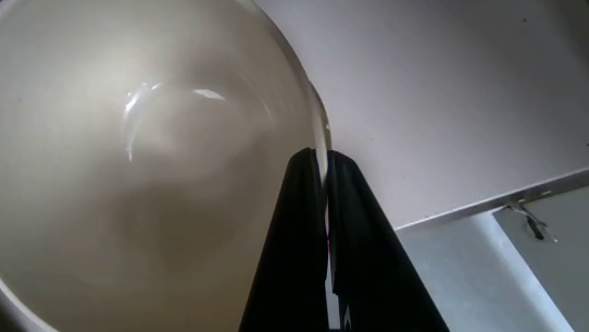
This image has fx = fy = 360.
- Find the distance between point (x=157, y=166) and point (x=53, y=80). I need it in centimetres. Answer in JSON.
- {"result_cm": 6.4}
- Find the distance between point (x=209, y=127) and point (x=7, y=168). I need it in centimetres. Answer in JSON.
- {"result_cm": 9.6}
- Find the distance between point (x=417, y=17) and point (x=192, y=222). I need it in centimetres. Answer in JSON.
- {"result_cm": 19.8}
- Give me the depth of point (x=390, y=124). I need it in centimetres. Answer in JSON.
- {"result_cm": 23.3}
